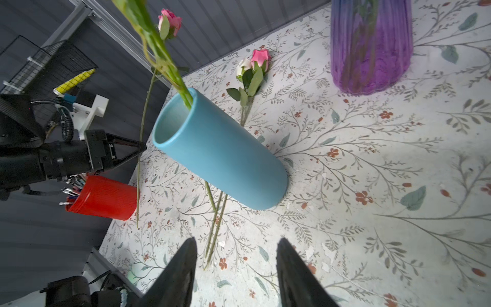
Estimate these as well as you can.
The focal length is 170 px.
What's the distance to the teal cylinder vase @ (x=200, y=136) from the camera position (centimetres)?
16.8 centimetres
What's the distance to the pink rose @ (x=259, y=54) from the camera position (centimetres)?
44.7 centimetres
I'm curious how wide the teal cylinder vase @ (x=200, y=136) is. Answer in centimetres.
7.5 centimetres
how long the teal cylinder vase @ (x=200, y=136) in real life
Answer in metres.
0.216 metres
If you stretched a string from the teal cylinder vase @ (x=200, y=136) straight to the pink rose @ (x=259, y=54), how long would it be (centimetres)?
36.7 centimetres
